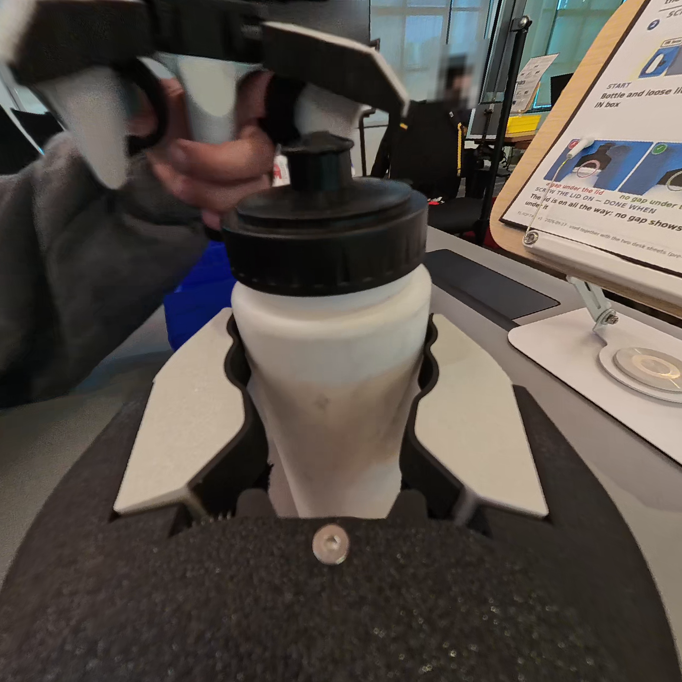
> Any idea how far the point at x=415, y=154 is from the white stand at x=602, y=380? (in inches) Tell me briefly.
71.1 inches
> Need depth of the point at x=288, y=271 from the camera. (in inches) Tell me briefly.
Approximately 3.0 inches.
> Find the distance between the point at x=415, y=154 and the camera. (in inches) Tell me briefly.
67.5 inches.
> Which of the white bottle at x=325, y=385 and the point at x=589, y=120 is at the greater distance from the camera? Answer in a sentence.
The point at x=589, y=120 is more distant.
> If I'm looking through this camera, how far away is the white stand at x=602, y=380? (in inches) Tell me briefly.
Close to 11.9 inches.
